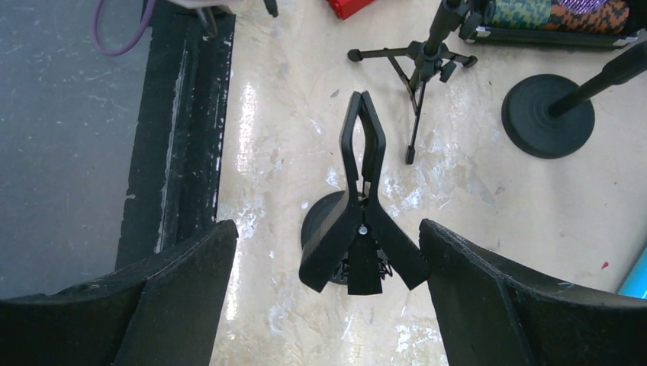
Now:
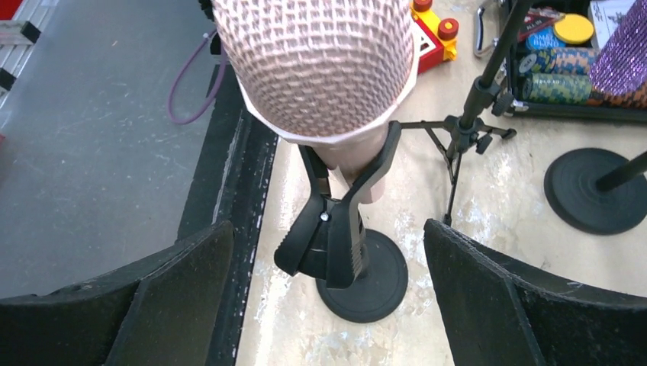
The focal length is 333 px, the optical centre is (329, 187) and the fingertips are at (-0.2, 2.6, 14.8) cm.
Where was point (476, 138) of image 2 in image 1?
[440, 65]
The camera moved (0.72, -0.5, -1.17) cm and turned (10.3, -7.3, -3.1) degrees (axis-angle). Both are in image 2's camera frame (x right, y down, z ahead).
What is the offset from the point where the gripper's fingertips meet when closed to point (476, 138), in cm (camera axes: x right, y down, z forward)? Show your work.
Same point in image 1: (440, 65)
Lens distortion: small
Corrected for the turn = (440, 65) rotated by (-10.3, 7.3, 3.1) degrees = (488, 132)
Parallax in x = 488 - 476 = 12 px
Pixels from centre = 488 - 329 = 159 px
Depth = (focal length * move right - pixels from centre * move ahead) / parallax = (333 * 0.72 - 159 * (-1.17)) / 12 = (239.76 - (-186.03)) / 12 = 425.79 / 12 = 35.5 cm
Right of the camera = (x - centre x) * depth / focal length = (476 - 329) * 35.5 / 333 = 15.7 cm
Down from the camera = (y - centre y) * depth / focal length = (138 - 187) * 35.5 / 333 = -5.2 cm
Offset = (right, down, depth) - fingertips = (15.7, -5.2, 35.5) - (-0.2, 2.6, 14.8) = (15.9, -7.8, 20.7) cm
Between the fingers? no
